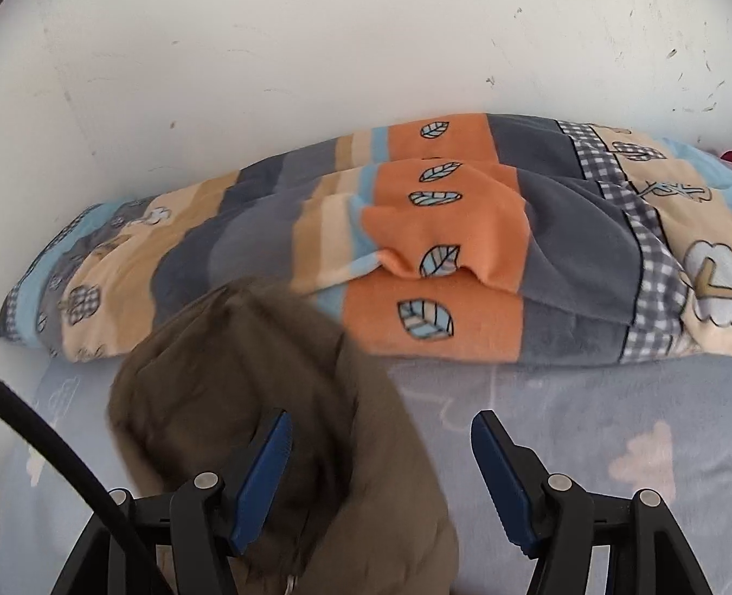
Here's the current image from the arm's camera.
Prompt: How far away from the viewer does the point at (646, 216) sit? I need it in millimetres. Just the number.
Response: 239

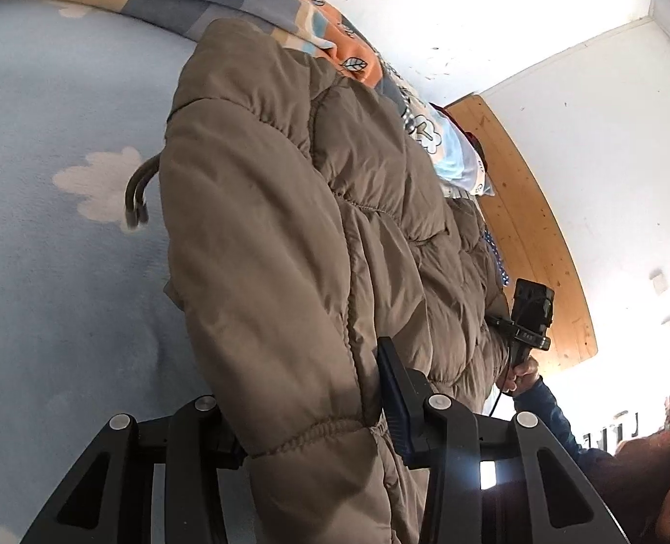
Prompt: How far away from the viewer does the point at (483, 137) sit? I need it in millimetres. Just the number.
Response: 1188

